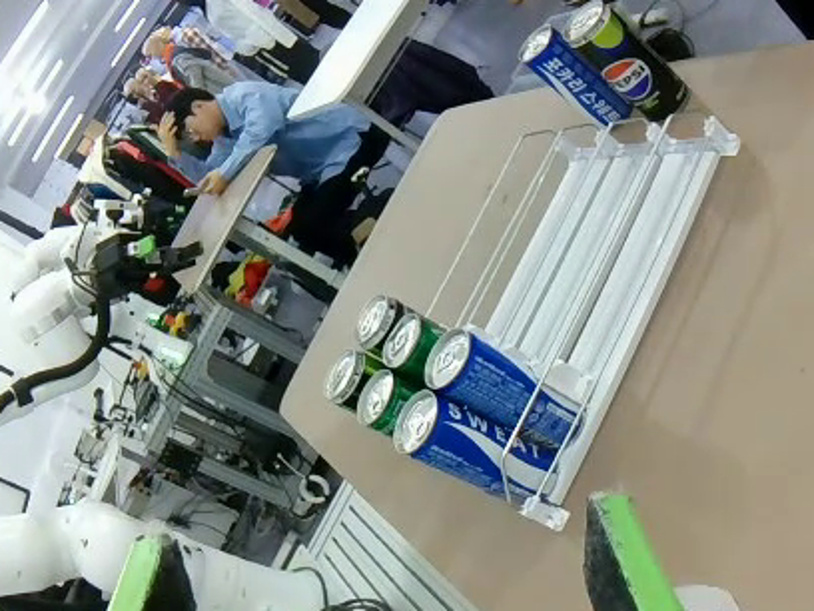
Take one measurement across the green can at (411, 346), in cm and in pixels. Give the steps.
True size ≈ 5.1 cm
Edges: (399, 372), (426, 319)
Apparent size = √((426 - 399)² + (372 - 319)²) = 59 px
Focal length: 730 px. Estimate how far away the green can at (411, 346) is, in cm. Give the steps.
Distance from the camera = focal length · true size / apparent size = 730 · 5.1 / 59 = 63.1 cm
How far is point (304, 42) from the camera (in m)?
4.420
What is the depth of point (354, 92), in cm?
216.2
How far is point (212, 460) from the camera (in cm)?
271.8
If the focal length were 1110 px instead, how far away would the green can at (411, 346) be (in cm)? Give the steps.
Distance from the camera = focal length · true size / apparent size = 1110 · 5.1 / 59 = 95.9 cm
